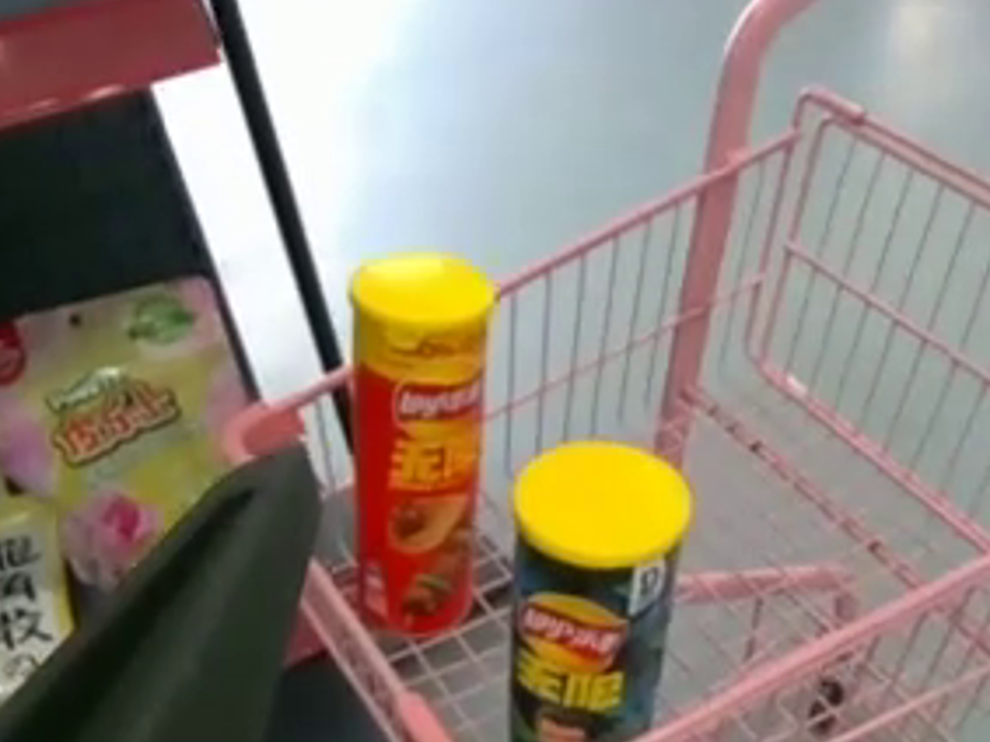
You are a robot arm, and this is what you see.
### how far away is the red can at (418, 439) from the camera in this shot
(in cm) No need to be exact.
It's roughly 57 cm from the lens.

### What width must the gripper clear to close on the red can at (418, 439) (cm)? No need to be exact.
roughly 6 cm

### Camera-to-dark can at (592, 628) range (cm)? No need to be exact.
About 44 cm from the camera.

